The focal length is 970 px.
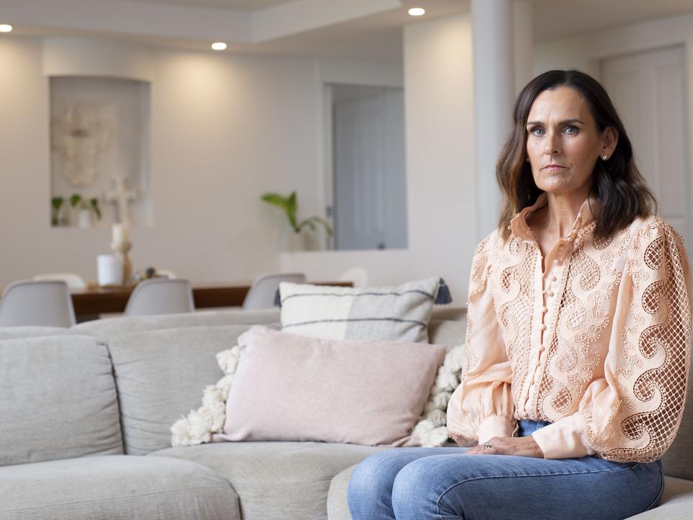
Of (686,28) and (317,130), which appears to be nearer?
(686,28)

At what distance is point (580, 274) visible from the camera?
71.8 inches

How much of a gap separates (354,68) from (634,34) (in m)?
2.54

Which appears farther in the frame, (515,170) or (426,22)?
(426,22)

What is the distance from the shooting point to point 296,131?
326 inches

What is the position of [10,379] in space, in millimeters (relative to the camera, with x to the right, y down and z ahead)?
(-882, 314, 2599)

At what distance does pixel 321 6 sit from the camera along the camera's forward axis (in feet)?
22.8

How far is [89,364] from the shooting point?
272 cm

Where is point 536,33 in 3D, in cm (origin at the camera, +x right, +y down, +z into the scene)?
(138, -164, 701)

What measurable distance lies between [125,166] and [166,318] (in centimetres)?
510

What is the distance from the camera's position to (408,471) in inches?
63.7

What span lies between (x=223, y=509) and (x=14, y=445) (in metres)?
0.62

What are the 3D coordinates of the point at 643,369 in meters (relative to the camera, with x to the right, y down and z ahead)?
(0.52, 0.19, 1.69)

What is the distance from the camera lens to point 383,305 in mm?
2836

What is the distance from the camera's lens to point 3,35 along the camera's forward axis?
7.27 m

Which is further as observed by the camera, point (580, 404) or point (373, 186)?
point (373, 186)

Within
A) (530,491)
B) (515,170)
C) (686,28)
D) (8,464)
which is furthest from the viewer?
(686,28)

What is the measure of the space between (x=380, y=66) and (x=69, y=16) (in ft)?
8.84

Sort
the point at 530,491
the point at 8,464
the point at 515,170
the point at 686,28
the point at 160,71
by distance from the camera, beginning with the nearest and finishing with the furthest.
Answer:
1. the point at 530,491
2. the point at 515,170
3. the point at 8,464
4. the point at 686,28
5. the point at 160,71

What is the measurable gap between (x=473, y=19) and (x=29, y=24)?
10.4 ft

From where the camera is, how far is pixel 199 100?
7.96 m

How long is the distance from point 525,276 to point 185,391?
122 centimetres

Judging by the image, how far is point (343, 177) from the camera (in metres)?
9.08
